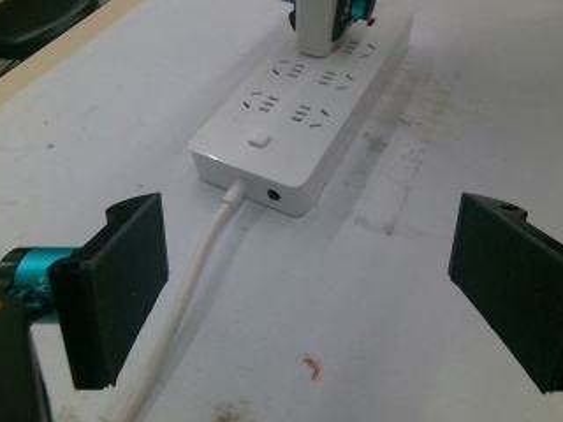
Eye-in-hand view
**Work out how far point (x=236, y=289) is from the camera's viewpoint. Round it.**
22 cm.

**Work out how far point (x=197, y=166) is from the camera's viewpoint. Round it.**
26 cm.

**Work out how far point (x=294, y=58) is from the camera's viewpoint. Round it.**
30 cm.

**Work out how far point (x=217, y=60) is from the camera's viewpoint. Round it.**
36 cm.

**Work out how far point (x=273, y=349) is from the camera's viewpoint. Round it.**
20 cm.

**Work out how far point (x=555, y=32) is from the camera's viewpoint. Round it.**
34 cm.

